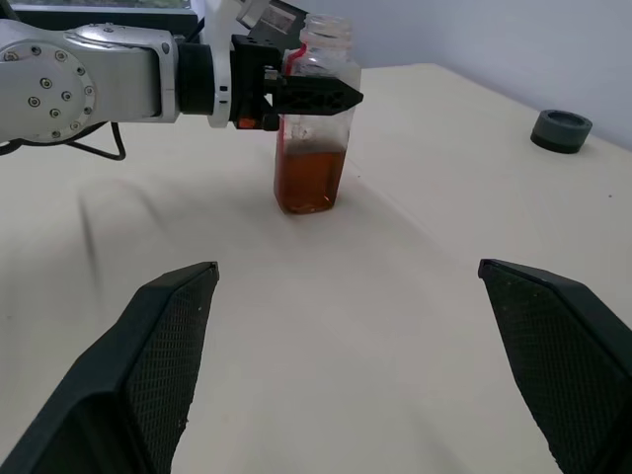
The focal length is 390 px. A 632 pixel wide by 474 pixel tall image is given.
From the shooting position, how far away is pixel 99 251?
29.5 cm

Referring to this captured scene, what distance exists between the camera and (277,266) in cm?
29.8

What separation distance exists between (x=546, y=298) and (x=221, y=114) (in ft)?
0.834

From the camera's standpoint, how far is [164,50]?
25.0 cm

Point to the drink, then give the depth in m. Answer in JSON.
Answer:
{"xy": [311, 180], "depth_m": 0.343}

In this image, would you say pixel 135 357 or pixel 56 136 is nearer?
pixel 135 357

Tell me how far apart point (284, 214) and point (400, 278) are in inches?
4.67

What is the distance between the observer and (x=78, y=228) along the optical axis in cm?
31.4

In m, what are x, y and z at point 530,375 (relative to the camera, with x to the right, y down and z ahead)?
(0.046, 0.029, 0.080)

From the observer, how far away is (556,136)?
1.657 feet

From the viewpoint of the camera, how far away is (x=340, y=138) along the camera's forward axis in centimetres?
32.8

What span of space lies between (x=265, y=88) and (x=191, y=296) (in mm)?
229

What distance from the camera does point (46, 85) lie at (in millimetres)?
222

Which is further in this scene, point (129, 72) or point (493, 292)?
point (129, 72)

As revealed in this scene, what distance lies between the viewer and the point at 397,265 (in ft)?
1.015

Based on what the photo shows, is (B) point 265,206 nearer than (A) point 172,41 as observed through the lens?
No

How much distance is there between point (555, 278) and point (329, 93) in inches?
9.67

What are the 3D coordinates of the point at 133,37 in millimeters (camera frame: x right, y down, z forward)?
(-113, -129, 247)
